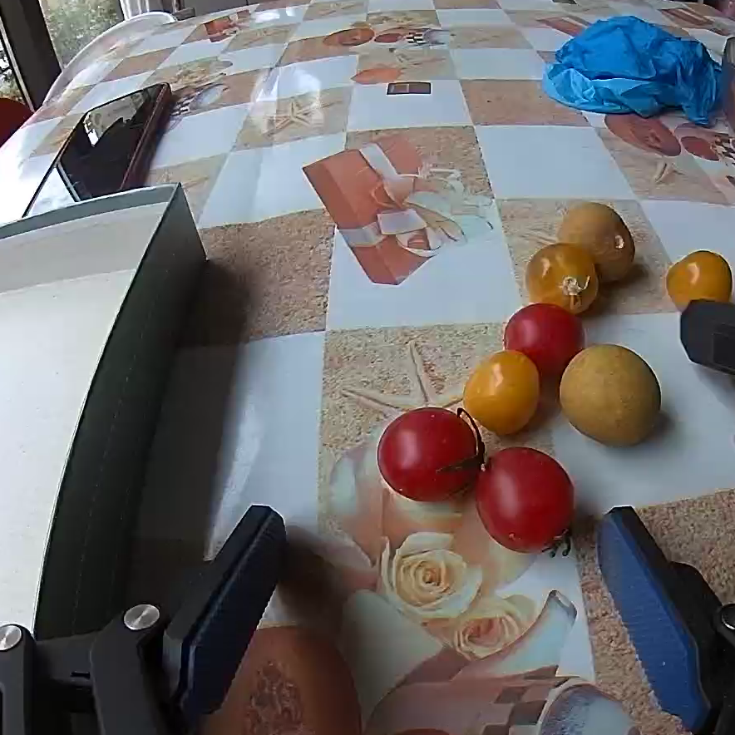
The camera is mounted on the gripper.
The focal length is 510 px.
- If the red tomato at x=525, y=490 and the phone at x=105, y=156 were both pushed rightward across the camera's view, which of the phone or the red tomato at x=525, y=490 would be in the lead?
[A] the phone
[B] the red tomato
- [B]
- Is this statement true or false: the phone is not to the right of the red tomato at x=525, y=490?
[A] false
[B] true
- [B]
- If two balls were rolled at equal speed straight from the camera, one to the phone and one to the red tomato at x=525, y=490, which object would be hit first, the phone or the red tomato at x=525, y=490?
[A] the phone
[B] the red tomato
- [B]
